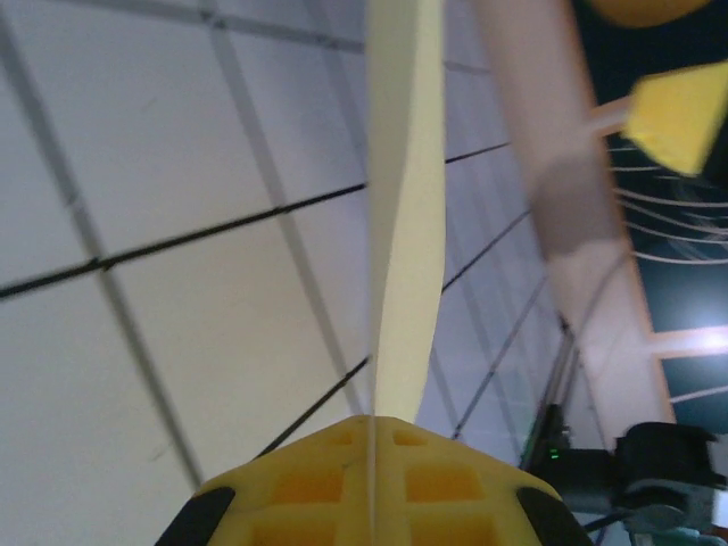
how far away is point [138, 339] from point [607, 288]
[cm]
Around 70.7 centimetres.
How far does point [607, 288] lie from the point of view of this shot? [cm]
About 69.6 centimetres.
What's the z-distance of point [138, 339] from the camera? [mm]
Close to 165 millimetres.
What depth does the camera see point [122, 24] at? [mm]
About 184 millimetres from the camera.
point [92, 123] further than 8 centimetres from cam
Yes
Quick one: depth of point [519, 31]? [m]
Somewhere near 0.648 metres.
